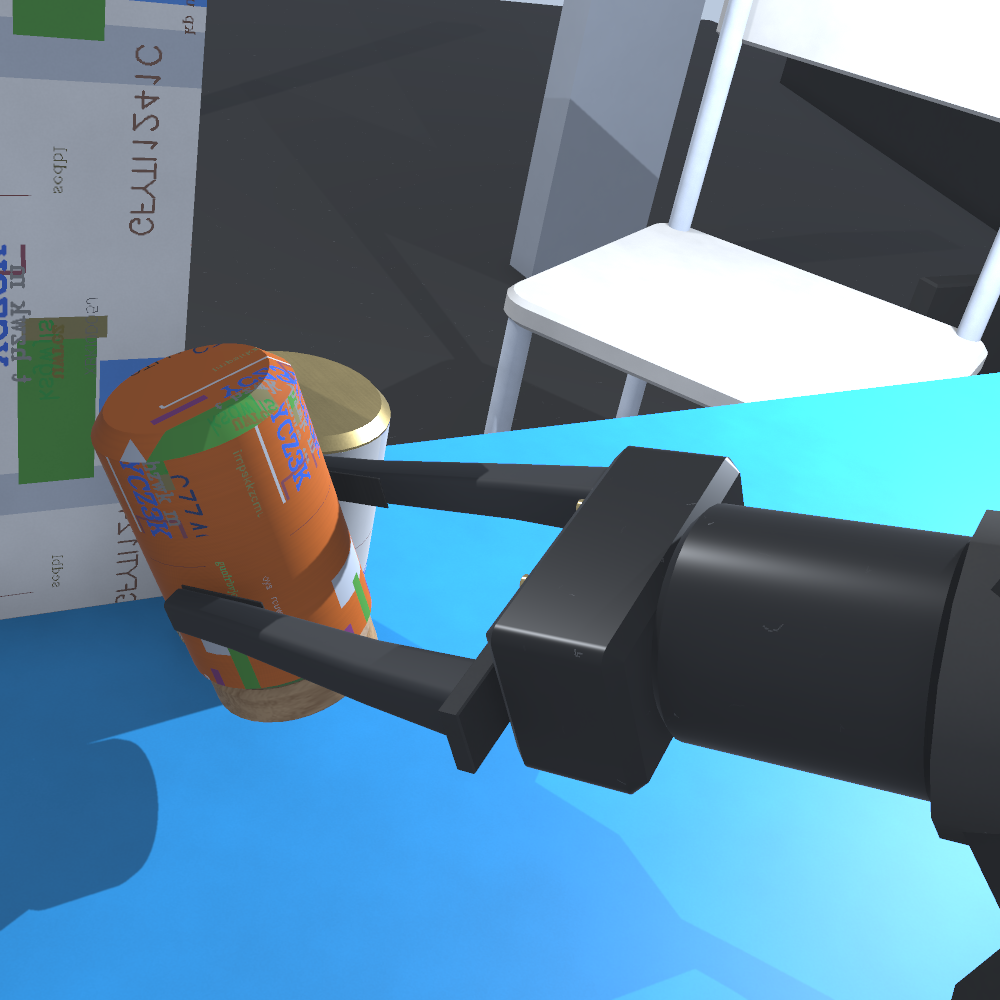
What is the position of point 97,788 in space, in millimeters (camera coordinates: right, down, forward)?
(-137, 98, 423)

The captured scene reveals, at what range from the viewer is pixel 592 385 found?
2.22 meters

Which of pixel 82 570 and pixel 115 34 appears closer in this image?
pixel 115 34

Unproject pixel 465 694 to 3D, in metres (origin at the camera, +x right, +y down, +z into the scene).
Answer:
(-0.009, 0.048, 0.307)

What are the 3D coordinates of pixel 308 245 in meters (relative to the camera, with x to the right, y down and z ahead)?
(-0.391, -0.519, 2.532)

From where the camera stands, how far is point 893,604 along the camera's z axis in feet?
0.90

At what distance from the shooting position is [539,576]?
1.038 ft

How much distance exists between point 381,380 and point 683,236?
0.69 metres

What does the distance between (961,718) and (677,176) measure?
3.41 m

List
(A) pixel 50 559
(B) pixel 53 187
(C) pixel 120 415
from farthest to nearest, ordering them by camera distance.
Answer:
(A) pixel 50 559 > (B) pixel 53 187 > (C) pixel 120 415

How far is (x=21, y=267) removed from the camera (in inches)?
16.30

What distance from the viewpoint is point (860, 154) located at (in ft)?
13.67

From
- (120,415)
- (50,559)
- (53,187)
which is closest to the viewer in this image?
(120,415)

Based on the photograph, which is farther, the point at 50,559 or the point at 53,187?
the point at 50,559

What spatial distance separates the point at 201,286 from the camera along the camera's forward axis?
2263 mm

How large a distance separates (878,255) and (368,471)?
306.2 cm

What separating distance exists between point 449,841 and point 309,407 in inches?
6.38

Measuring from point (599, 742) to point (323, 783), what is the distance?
0.559 ft

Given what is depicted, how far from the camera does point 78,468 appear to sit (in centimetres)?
46.5

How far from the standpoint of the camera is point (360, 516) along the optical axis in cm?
46.4

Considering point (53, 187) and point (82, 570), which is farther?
point (82, 570)

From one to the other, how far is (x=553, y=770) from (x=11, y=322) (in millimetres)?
244

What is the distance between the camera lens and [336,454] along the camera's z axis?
0.44 meters
